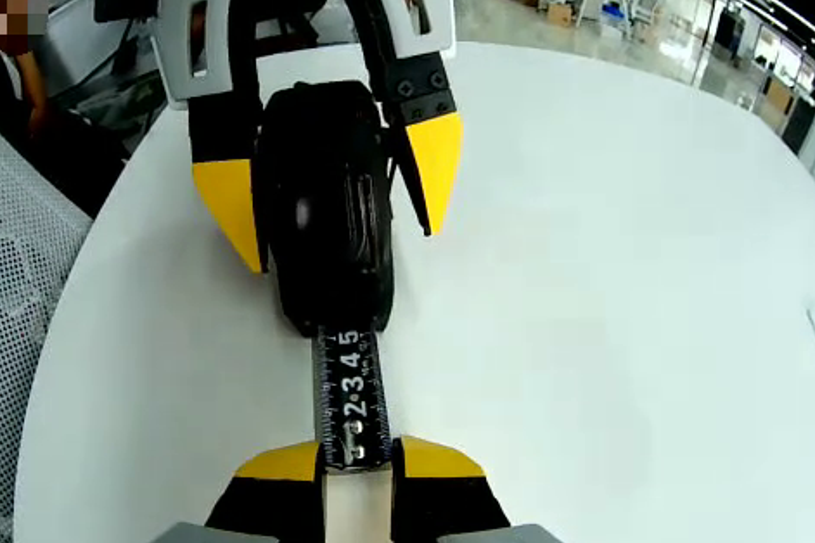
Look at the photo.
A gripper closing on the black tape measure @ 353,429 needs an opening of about 2 cm.
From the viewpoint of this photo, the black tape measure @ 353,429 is 12 cm away.
